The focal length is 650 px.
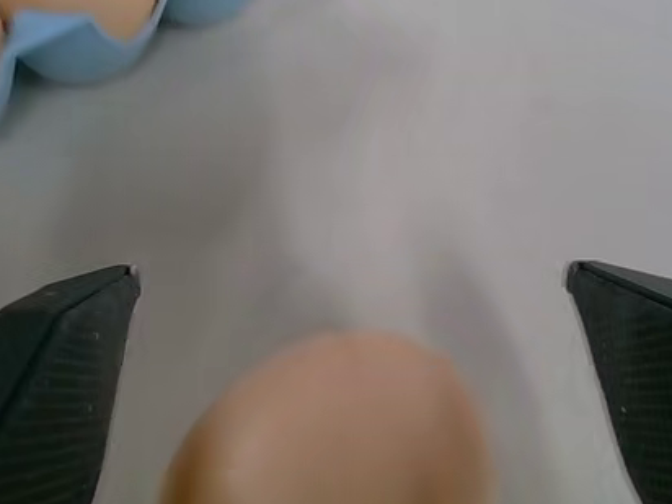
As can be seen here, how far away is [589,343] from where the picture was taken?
0.10 m

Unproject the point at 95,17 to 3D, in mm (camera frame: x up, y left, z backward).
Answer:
(60, 61, -160)

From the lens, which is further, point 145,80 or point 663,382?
point 145,80

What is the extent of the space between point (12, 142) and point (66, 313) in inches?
4.59

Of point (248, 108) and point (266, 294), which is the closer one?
point (266, 294)

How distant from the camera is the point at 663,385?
78 mm

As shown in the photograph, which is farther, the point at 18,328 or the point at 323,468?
the point at 323,468

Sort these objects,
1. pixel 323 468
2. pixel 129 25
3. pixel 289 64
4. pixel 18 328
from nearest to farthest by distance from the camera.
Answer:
1. pixel 18 328
2. pixel 323 468
3. pixel 129 25
4. pixel 289 64

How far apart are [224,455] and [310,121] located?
118mm

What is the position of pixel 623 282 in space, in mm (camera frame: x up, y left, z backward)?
(-4, -39, -89)

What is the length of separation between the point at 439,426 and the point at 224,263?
0.07 m

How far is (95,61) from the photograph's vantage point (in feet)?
0.54

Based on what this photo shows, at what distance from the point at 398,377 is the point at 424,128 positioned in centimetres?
10.2

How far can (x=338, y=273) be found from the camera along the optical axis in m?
0.15

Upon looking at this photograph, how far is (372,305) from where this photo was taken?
14.1cm

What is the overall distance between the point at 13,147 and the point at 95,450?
0.12 metres

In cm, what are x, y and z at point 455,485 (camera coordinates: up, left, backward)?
(-3.4, -1.7, -9.5)

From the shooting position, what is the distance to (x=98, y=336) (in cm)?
8.4

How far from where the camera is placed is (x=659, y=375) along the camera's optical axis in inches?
3.09

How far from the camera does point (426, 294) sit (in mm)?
145

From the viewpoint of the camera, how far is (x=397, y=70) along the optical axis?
0.21 metres

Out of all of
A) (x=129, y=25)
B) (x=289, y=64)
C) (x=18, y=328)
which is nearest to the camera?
(x=18, y=328)

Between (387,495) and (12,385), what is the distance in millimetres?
53
